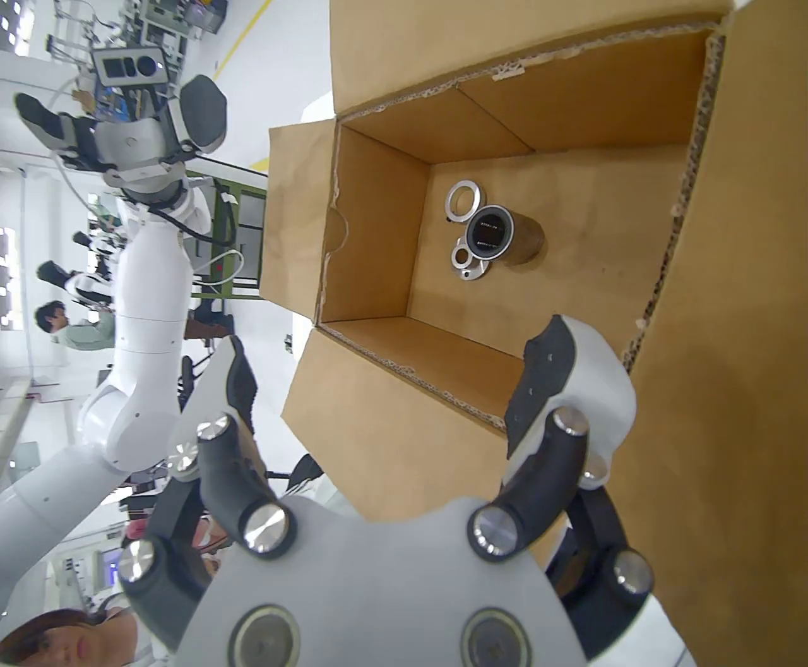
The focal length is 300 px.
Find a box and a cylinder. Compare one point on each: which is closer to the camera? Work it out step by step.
Box: at (582, 117), depth ≈ 21.3 cm
Cylinder: at (503, 235), depth ≈ 27.8 cm
Compare the depths: 21.3 < 27.8
Closer to the camera: box
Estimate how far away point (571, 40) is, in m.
0.145
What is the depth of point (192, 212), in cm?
36.8
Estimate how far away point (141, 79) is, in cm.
27.1
